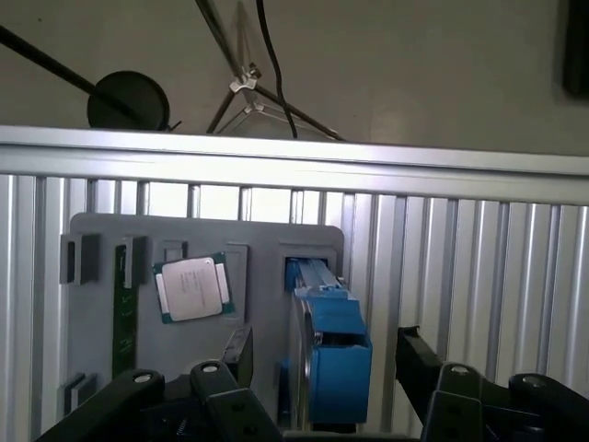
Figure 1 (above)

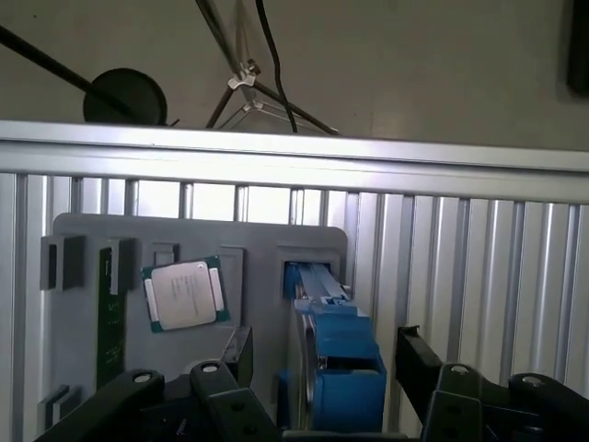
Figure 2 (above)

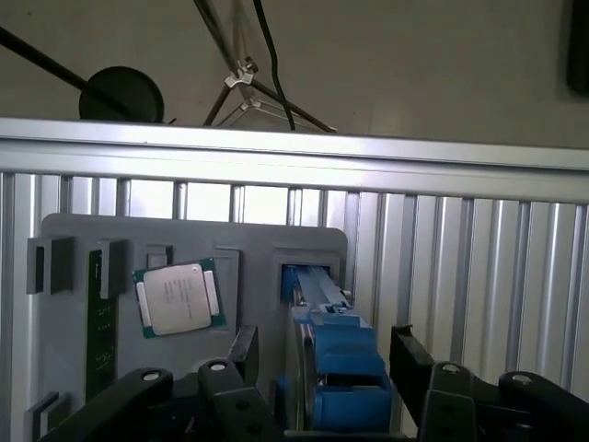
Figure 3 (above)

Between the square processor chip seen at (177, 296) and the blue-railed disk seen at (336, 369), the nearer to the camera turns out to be the blue-railed disk.
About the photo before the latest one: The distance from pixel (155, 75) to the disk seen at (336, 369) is 111.0 cm.
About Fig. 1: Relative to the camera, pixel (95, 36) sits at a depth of 104.5 cm.
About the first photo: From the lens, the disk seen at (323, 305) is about 14.2 cm away.
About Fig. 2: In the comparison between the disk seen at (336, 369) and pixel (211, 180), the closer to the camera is the disk seen at (336, 369).
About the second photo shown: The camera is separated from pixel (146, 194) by 26.3 cm.
